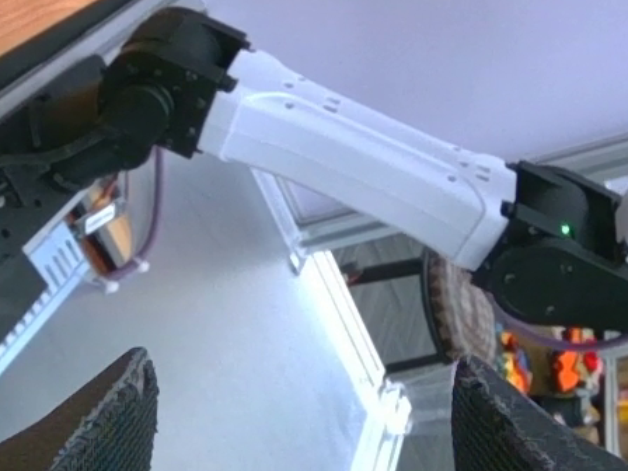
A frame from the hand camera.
measured depth of pixel column 522, row 96: 0.84 metres
depth difference (pixel column 262, row 327 farther than pixel column 229, row 62): 0.30 metres
nearest to cam (pixel column 325, row 310|pixel column 187, row 79): pixel column 187, row 79
pixel column 325, row 310–pixel column 163, row 97 distance: 0.48 metres
pixel column 163, row 97 depth value: 0.53 metres
camera range to pixel column 452, row 352: 1.89 metres
